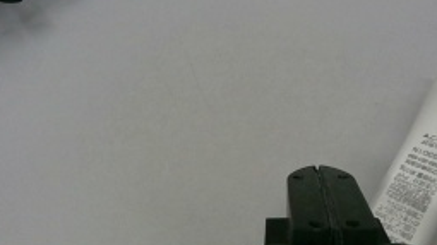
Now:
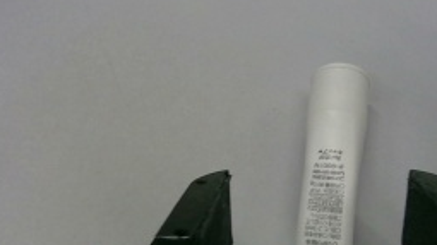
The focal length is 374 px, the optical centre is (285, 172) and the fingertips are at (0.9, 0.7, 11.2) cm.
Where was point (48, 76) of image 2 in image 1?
[129, 81]
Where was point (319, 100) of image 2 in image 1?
out of view
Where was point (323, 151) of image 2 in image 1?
[428, 136]
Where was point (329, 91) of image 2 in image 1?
out of view
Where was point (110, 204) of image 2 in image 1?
[190, 211]
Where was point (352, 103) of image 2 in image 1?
out of view
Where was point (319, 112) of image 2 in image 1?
out of view
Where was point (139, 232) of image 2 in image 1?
[222, 242]
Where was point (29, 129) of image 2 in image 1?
[109, 134]
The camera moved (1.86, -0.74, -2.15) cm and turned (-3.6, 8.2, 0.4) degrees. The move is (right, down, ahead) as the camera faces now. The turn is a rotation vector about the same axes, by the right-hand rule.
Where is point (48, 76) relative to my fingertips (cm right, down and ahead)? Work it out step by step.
Match in image 1: (129, 81)
Lens distortion: small
Without the rotation = (129, 81) rotated by (3.6, -8.2, -0.4) degrees = (57, 49)
Disparity in y = 49 - 76 = -27 px
Pixels from centre = 49 - 172 = -123 px
Depth = (focal length * move down - pixels from centre * move ahead) / disparity = (374 * (-0.74) - (-123) * (-2.15)) / (-27) = (-276.76 - 264.45) / (-27) = -541.21 / (-27) = 20.0 cm
Right of the camera = (x - centre x) * depth / focal length = (48 - 285) * 20.0 / 374 = -12.7 cm
Down from the camera = (y - centre y) * depth / focal length = (76 - 172) * 20.0 / 374 = -5.1 cm
Offset = (right, down, depth) - fingertips = (-12.7, -5.1, 20.0) - (0.9, 0.7, 11.2) = (-13.6, -5.8, 8.8) cm
Between the fingers? no
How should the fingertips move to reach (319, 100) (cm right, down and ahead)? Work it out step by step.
Match in image 1: out of view, so can't triangulate
Depth: about 14.3 cm
Right of the camera = (x - centre x) * depth / focal length = (319 - 285) * 14.3 / 374 = 1.3 cm
Down from the camera = (y - centre y) * depth / focal length = (100 - 172) * 14.3 / 374 = -2.8 cm
Offset = (right, down, depth) - fingertips = (1.3, -2.8, 14.3) - (0.9, 0.7, 11.2) = (0.4, -3.5, 3.1) cm
Between the fingers? no
